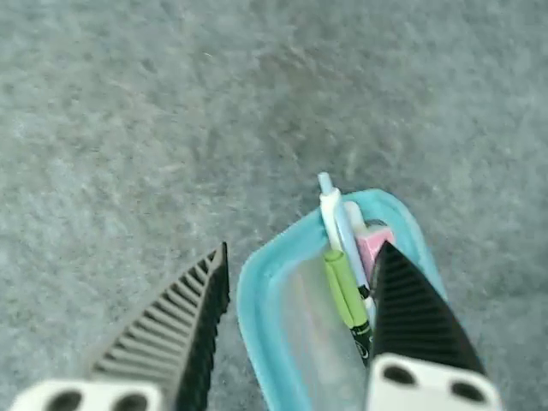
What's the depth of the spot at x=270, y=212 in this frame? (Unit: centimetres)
21 centimetres
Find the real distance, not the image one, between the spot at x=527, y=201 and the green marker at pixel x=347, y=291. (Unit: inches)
6 inches
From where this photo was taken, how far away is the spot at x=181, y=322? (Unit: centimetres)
9 centimetres
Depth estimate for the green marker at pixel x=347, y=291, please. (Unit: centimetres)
15 centimetres
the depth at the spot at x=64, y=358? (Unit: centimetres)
22 centimetres
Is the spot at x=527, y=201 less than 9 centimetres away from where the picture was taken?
no
